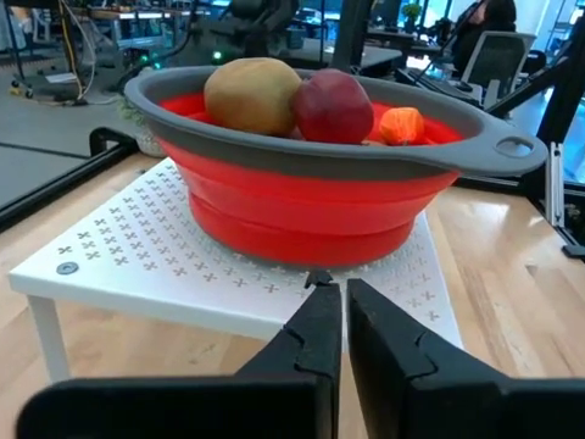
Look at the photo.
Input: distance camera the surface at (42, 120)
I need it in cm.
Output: The camera is 371.7 cm from the surface at (42, 120).
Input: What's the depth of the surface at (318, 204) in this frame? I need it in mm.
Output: Looks like 169 mm.
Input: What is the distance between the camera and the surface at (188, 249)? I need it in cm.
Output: The camera is 23.0 cm from the surface at (188, 249).
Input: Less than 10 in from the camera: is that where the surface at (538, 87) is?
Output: no
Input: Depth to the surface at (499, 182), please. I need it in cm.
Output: Maybe 73.6 cm.
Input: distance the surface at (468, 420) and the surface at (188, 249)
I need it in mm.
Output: Just about 204 mm.
